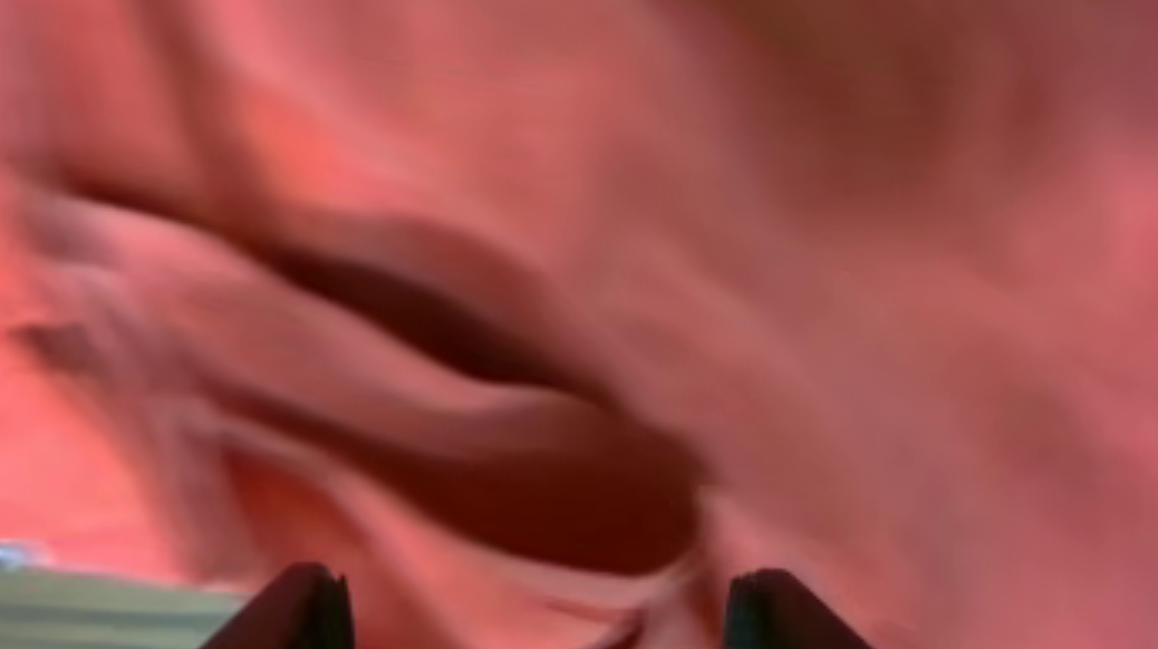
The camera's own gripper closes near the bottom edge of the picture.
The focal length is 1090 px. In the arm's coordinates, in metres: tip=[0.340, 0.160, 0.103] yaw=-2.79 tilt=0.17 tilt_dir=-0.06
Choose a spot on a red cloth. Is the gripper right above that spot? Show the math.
Red cloth: at (687, 135)
Spot straight below the gripper: (626, 218)
Error right in the image: about 0.010 m
Error up in the image: about 0.016 m
Image right, in the arm's axes = (cos(yaw), sin(yaw)) = (cos(-2.79), sin(-2.79)) = (-0.939, -0.344)
Image up, in the arm's axes = (-sin(yaw), cos(yaw)) = (0.344, -0.939)
Move = error right * image right + error up * image up = 0.010 * (-0.939, -0.344) + 0.016 * (0.344, -0.939) = (-0.004, -0.018) m
Goal = tip + move = (0.340, 0.160) + (-0.004, -0.018) = (0.336, 0.142) m
Length of the move = sqrt((-0.004)^2 + (-0.018)^2) = 0.018 m
Lined up (within 0.02 m)? 0.018 < 0.02, so yes
